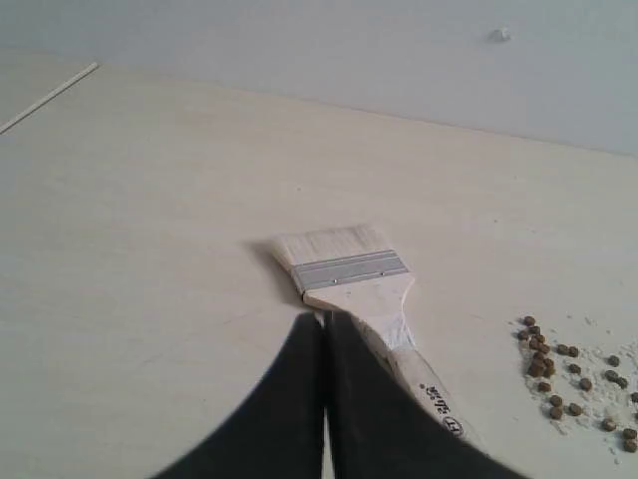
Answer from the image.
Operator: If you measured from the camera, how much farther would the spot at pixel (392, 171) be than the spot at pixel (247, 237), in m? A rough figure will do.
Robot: 0.13 m.
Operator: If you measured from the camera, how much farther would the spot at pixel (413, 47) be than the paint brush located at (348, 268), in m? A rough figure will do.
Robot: 0.22 m.
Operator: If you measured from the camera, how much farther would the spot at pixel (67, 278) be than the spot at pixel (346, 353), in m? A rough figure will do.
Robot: 0.26 m.
